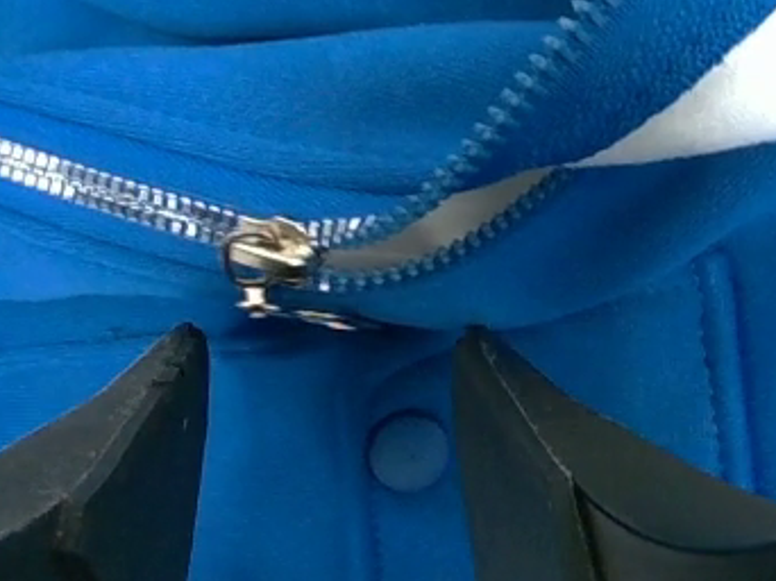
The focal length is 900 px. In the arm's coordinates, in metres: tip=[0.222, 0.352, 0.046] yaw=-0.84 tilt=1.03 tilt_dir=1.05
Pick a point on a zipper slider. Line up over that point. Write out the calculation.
Zipper slider: pixel (273, 255)
Going straight down, the gripper lands at: (376, 346)
Error right in the picture ~ -0.004 m
Error up in the picture ~ 0.015 m
Picture right, in the arm's axes = (cos(yaw), sin(yaw)) = (cos(-0.84), sin(-0.84)) = (0.667, -0.745)
Picture up, in the arm's axes = (-sin(yaw), cos(yaw)) = (0.745, 0.667)
Move = error right * picture right + error up * picture up = -0.004 * (0.667, -0.745) + 0.015 * (0.745, 0.667) = (0.009, 0.013) m
Target = tip + move = (0.222, 0.352) + (0.009, 0.013) = (0.231, 0.365) m
Length of the move = sqrt(0.009**2 + 0.013**2) = 0.016 m
Lined up already (within 0.02 m)? 0.016 < 0.02, so yes
